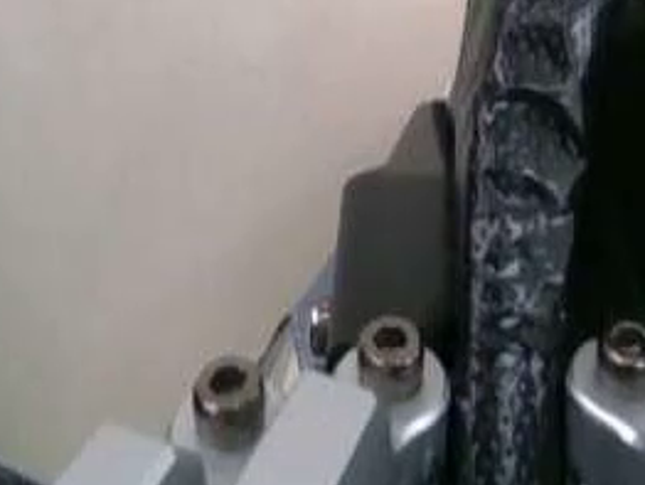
the spot at pixel (385, 195) vs the spot at pixel (104, 296) nearer camera: the spot at pixel (385, 195)
the spot at pixel (55, 257) depth from viewpoint: 0.50 meters
the spot at pixel (13, 114) distance from lens: 0.46 meters
further back: the spot at pixel (148, 222) or the spot at pixel (412, 16): the spot at pixel (148, 222)
the spot at pixel (185, 82) camera depth: 0.44 meters
Euclidean distance the spot at pixel (55, 257) to the spot at pixel (104, 296): 0.03 meters
spatial distance the spot at pixel (13, 114) to the spot at pixel (412, 16): 0.23 meters
